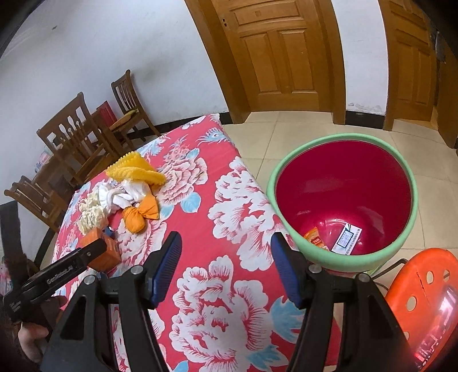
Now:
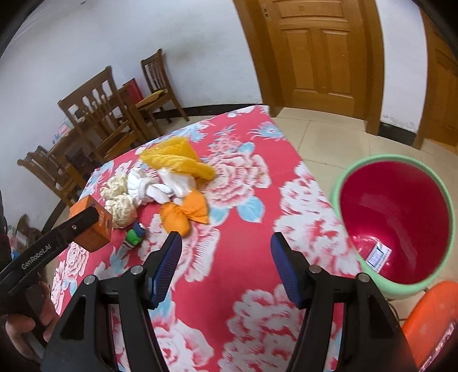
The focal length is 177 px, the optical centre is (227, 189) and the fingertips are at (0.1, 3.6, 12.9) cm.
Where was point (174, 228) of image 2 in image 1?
[132, 226]
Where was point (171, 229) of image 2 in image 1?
[131, 227]
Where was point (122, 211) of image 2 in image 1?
[95, 218]
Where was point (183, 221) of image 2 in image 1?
[139, 219]
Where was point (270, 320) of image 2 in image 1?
[205, 293]
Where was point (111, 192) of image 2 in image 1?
[87, 206]
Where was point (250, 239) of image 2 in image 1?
[189, 226]
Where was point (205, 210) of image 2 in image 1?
[157, 208]
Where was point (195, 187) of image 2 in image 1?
[150, 192]
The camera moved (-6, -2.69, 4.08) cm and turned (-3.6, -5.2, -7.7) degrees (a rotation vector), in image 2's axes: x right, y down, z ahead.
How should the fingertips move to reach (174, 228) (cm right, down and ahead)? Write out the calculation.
Same point in image 1: (132, 226)
Lens distortion: large, but it mostly cancels out here
With the camera's turn undone = (132, 226) rotated by (3.6, 5.2, 7.7) degrees = (149, 202)
Disparity in y = 202 − 228 = -26 px
Pixels from centre = 202 − 189 = 13 px
Depth = (focal length × move down − pixels from centre × move ahead) / disparity = (177 × (-2.69) − 13 × 4.08) / (-26) = (-476.13 − 53.04) / (-26) = -529.17 / (-26) = 20.4 cm
Right of the camera ≈ -6.4 cm
Down from the camera ≈ 4.7 cm
From the fingertips = (right, down, depth) − fingertips = (-6.4, 4.7, 20.4) − (0.1, 3.6, 12.9) = (-6.5, 1.1, 7.5) cm
Would closing now pinch that exact spot? no
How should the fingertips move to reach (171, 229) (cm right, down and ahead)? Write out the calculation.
Same point in image 1: (131, 227)
Lens distortion: large, but it mostly cancels out here
With the camera's turn undone = (131, 227) rotated by (3.6, 5.2, 7.7) degrees = (148, 203)
Disparity in y = 203 − 229 = -26 px
Pixels from centre = 203 − 189 = 14 px
Depth = (focal length × move down − pixels from centre × move ahead) / disparity = (177 × (-2.69) − 14 × 4.08) / (-26) = (-476.13 − 57.12) / (-26) = -533.25 / (-26) = 20.5 cm
Right of the camera ≈ -6.9 cm
Down from the camera ≈ 4.8 cm
From the fingertips = (right, down, depth) − fingertips = (-6.9, 4.8, 20.5) − (0.1, 3.6, 12.9) = (-7.0, 1.2, 7.6) cm
Would closing now pinch that exact spot? no
